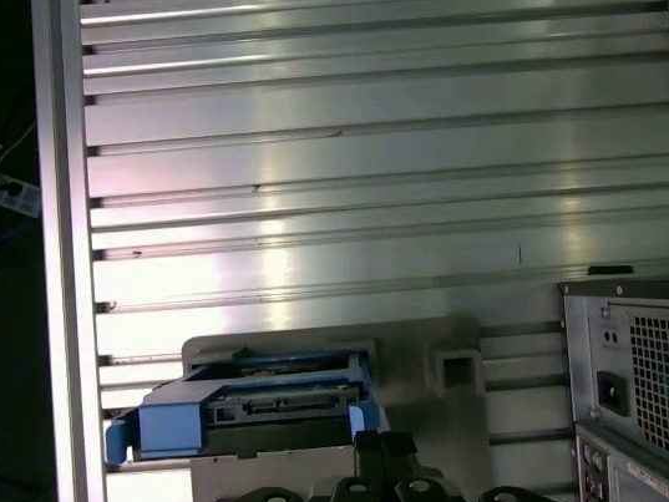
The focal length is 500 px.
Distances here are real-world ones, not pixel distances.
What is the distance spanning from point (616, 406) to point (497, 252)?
0.426 ft

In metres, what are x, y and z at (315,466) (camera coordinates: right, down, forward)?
(-0.013, 0.155, 0.351)

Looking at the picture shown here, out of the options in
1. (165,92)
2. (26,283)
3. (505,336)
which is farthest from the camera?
(26,283)

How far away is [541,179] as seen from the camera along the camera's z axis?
0.370 meters

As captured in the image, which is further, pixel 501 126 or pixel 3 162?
pixel 3 162

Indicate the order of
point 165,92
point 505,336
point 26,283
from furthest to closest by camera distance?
point 26,283 > point 165,92 > point 505,336

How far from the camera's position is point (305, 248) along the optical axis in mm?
374

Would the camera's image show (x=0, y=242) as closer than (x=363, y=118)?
No

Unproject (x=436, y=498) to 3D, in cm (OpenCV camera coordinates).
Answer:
(2.3, 5.5, 10.7)

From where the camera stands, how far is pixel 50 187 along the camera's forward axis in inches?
15.02

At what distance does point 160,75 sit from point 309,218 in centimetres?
16.2

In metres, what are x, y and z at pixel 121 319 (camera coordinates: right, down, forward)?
(-0.161, 0.052, 0.376)

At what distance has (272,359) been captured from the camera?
1.125ft

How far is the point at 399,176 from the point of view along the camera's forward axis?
14.80 inches

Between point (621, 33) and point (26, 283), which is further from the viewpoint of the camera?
point (26, 283)

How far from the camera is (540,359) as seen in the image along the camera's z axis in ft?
1.184

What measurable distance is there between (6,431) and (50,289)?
3.605 ft

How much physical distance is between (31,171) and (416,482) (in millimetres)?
1389

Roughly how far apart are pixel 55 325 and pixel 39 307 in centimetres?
99.8

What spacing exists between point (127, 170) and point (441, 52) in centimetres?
25.7

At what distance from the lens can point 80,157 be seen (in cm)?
38.3

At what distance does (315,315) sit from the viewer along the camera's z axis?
14.56 inches

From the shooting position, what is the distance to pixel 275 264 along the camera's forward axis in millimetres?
374
